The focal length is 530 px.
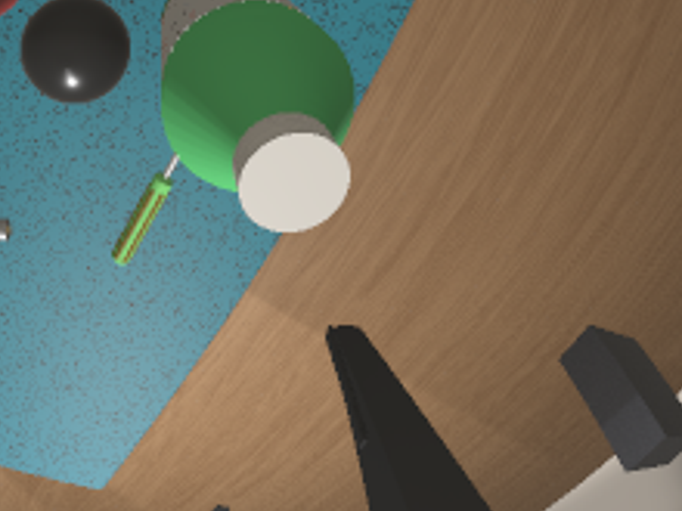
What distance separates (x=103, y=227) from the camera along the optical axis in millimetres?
320

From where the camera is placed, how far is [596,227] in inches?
77.51

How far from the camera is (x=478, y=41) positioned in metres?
1.331

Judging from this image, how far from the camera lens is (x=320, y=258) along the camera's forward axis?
5.302ft

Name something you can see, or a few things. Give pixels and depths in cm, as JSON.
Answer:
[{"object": "screwdriver", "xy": [144, 215], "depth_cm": 30.9}, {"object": "ball", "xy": [75, 48], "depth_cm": 19.8}, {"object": "bottle", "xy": [255, 85], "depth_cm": 14.5}]

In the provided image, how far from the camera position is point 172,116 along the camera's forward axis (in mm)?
162

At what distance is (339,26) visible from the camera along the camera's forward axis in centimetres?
28.6

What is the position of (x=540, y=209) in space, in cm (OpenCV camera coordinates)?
(70.9, -13.2, 179.1)

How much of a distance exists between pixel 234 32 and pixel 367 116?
1250mm

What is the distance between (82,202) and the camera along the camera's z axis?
304 mm

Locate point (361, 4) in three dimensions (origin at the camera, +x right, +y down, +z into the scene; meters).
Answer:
(0.018, -0.140, 0.282)

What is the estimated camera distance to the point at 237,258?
1.203 feet
